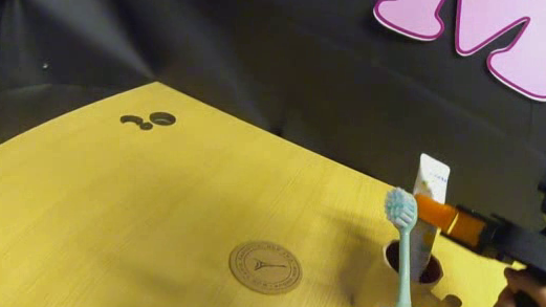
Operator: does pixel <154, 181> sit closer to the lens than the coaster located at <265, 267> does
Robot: No.
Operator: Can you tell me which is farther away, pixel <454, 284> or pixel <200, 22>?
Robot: Pixel <200, 22>.
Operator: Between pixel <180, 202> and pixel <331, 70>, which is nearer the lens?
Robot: Pixel <180, 202>.
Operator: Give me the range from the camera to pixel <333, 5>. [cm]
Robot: 50.7 centimeters.
